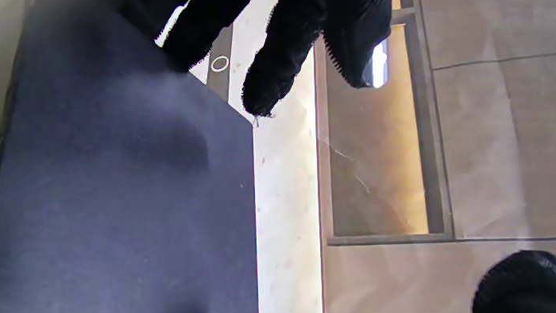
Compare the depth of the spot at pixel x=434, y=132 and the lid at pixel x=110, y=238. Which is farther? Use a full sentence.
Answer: Comparing the spot at pixel x=434, y=132 with the lid at pixel x=110, y=238, the object at greater depth is the spot at pixel x=434, y=132.
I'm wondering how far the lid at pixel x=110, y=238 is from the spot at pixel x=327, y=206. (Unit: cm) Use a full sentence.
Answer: Measured point to point, the spot at pixel x=327, y=206 and the lid at pixel x=110, y=238 are 45.1 cm apart.
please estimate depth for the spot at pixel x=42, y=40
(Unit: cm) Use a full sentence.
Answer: The estimated depth of the spot at pixel x=42, y=40 from the camera is 12.3 cm.
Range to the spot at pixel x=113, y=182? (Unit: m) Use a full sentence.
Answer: The spot at pixel x=113, y=182 is at a depth of 0.129 m.
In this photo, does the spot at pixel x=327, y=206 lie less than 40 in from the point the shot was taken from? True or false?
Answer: True
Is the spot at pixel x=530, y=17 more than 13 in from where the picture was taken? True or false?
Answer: True
